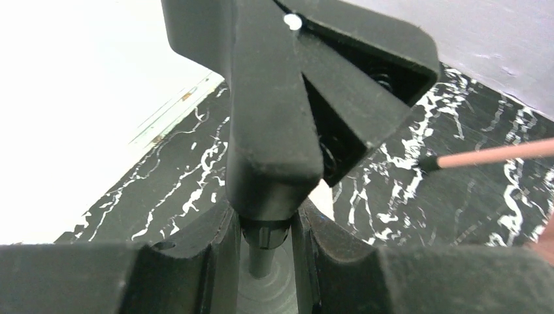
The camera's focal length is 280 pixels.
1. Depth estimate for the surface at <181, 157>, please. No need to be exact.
approx. 33 cm
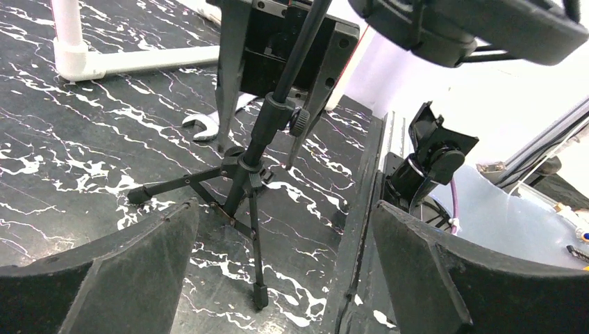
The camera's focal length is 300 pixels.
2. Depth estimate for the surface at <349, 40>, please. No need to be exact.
approx. 23 cm
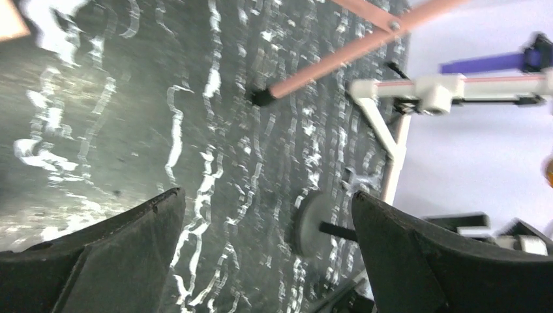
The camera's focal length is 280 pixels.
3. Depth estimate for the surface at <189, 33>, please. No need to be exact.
approx. 24 cm
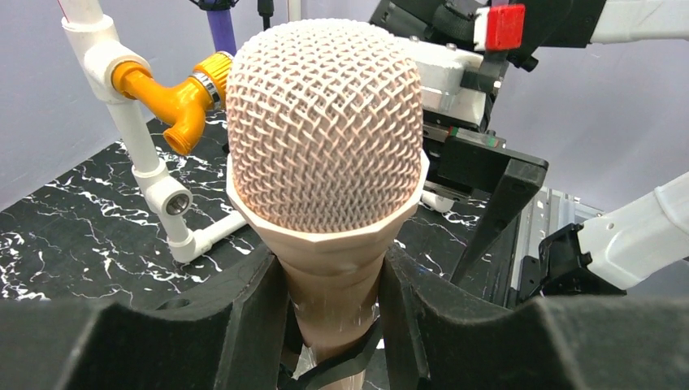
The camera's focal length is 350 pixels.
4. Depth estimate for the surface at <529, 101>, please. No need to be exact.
approx. 58 cm
